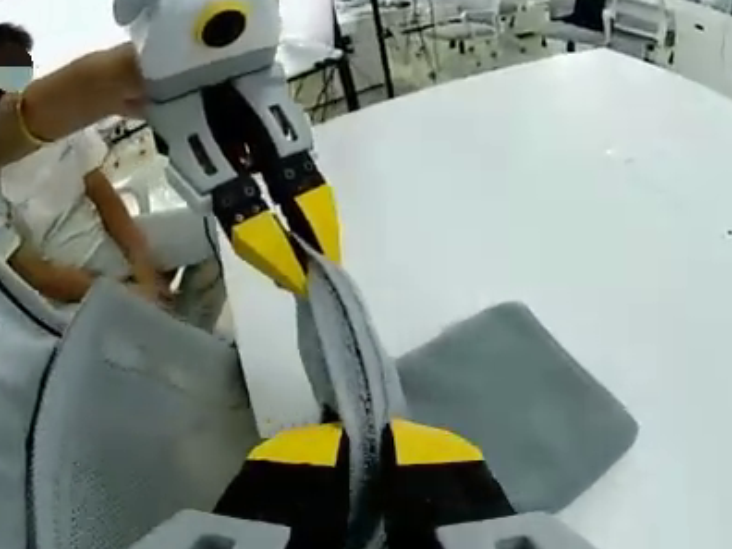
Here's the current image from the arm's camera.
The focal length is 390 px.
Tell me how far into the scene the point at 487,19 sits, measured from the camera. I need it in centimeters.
The depth is 269.1 centimeters.
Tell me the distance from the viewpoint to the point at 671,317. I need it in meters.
I'd estimate 0.304 meters.
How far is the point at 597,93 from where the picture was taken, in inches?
Roughly 26.6 inches from the viewpoint.
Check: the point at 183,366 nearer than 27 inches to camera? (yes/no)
Yes
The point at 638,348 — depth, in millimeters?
Close to 295 millimeters.
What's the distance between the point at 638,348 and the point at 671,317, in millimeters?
approx 61 millimeters
